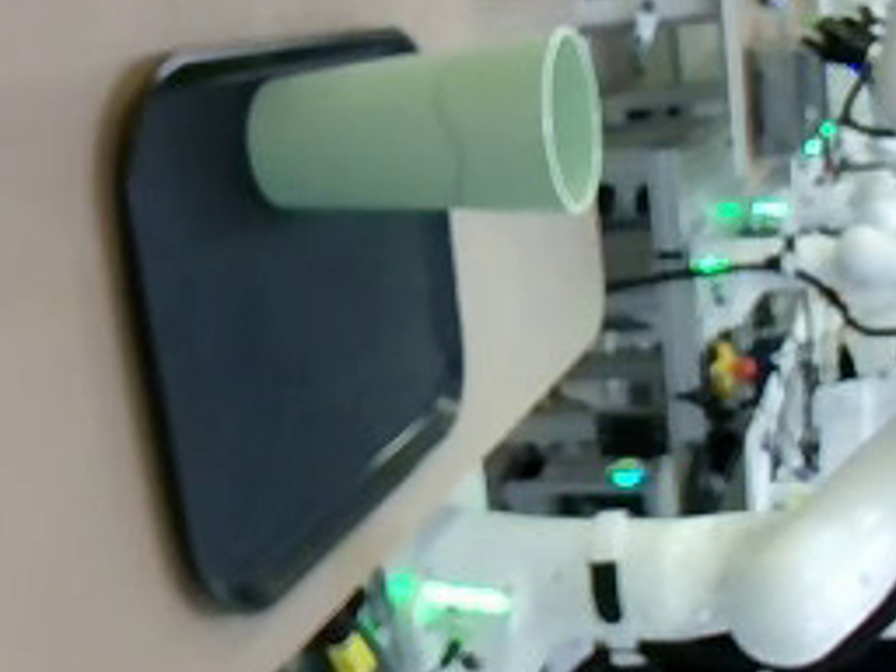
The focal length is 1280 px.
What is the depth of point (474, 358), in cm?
90.7
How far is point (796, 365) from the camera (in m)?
2.936
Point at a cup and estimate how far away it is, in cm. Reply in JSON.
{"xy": [463, 127], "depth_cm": 57.4}
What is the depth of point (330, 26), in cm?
71.9
